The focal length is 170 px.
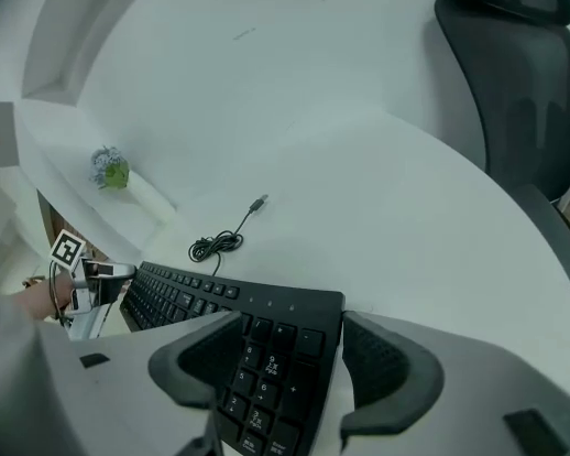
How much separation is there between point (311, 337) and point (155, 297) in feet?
0.596

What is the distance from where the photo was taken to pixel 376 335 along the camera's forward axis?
55 millimetres

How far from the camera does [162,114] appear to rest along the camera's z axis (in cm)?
33.3

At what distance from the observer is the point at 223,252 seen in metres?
0.220

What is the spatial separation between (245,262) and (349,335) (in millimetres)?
140

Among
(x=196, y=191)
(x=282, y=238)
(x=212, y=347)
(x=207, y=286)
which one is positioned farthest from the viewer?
(x=196, y=191)

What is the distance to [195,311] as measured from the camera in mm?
129

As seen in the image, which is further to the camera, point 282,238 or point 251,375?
point 282,238

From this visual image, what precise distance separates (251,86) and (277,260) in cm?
37.5

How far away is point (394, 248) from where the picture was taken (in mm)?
122

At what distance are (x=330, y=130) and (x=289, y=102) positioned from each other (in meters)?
0.112

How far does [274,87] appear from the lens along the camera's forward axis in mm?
301

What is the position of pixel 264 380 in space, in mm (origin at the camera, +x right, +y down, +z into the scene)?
(-14, 94, 81)

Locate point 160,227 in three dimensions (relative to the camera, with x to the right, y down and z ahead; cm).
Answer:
(-42.9, -0.3, 50.0)

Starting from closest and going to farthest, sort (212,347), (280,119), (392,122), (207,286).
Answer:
(212,347)
(207,286)
(392,122)
(280,119)

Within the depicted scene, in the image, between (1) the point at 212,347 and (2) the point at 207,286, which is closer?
(1) the point at 212,347

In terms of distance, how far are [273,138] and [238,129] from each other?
9.1 centimetres

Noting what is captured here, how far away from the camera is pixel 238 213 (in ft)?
0.904

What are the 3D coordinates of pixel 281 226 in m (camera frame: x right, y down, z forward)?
(-0.005, -0.002, 0.204)

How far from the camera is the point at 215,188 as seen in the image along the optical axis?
435 mm

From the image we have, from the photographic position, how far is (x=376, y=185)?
0.577ft

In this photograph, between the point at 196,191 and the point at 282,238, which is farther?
the point at 196,191

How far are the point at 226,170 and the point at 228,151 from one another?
0.195ft
